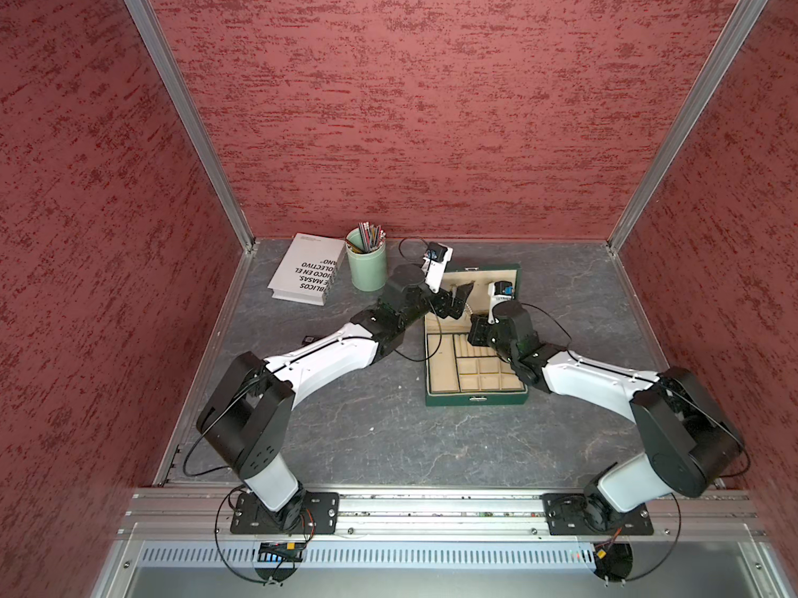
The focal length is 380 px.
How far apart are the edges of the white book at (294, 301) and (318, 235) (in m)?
0.224
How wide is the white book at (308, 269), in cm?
16.7
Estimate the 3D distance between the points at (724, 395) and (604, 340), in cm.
26.7
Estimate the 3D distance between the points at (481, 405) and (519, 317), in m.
0.305
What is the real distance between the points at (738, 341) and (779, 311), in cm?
11.6
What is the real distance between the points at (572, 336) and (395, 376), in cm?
47.8
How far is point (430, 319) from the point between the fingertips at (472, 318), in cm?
10.8
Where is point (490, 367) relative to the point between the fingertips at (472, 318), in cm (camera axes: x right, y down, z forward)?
4.2, 11.5, -1.3
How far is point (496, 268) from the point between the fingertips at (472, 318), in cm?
13.4
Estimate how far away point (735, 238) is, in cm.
81.2
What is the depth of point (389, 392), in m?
0.919
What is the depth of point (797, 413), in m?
0.676
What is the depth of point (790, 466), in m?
0.691
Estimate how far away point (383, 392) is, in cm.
91.7
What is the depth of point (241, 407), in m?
0.491
